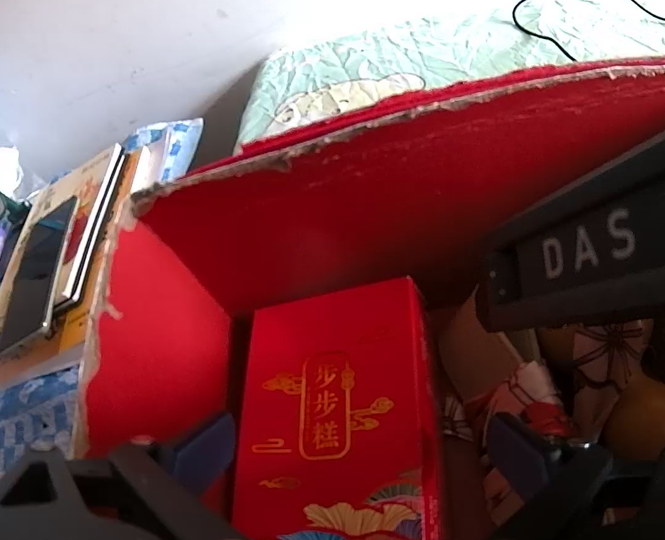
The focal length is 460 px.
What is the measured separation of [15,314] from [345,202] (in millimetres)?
336

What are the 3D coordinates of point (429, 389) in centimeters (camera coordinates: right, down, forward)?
(3.9, 4.9, 18.1)

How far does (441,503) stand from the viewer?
0.16m

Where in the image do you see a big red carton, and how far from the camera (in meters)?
[330,217], 0.185 meters

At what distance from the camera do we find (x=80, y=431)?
0.11 metres

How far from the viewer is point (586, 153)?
6.44 inches

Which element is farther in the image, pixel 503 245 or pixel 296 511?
pixel 296 511

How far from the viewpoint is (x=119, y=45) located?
1.646ft

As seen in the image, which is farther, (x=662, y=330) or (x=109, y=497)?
(x=662, y=330)

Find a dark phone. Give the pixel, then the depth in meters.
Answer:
(36, 272), 0.362 meters

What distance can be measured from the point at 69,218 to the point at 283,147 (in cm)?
33.5

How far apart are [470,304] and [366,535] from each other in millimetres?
106

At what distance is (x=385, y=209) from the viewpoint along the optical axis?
0.18 m

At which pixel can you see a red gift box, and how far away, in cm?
(340, 408), 18.0 cm

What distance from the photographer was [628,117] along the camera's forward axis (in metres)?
0.15

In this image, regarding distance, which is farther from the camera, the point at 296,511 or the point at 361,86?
the point at 361,86

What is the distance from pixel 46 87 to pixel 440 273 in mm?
611

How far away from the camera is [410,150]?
161 millimetres

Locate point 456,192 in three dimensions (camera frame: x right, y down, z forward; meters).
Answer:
(0.049, -0.032, 0.179)

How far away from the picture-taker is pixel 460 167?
6.64 inches
